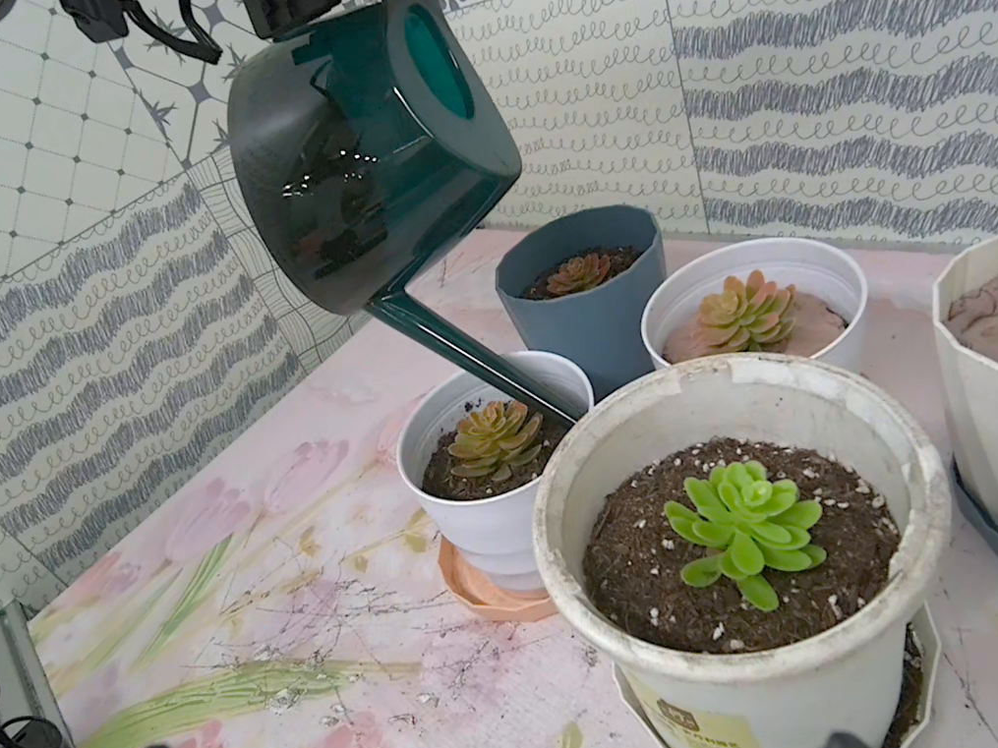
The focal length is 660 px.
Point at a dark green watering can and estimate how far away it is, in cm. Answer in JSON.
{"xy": [372, 141], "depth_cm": 36.1}
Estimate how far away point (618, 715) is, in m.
0.379
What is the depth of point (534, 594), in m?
0.443
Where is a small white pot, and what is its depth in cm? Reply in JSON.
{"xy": [490, 525], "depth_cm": 37.6}
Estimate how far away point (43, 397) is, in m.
0.684
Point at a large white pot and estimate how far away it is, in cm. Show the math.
Position in the image: (745, 714)
Endpoints: (621, 670), (920, 428)
Apparent span = √((920 - 621)² + (670 - 428)²) = 385 px
Physical span ≈ 15.1 cm
Depth = focal length · physical span / apparent span = 660 · 15.1 / 385 = 25.9 cm
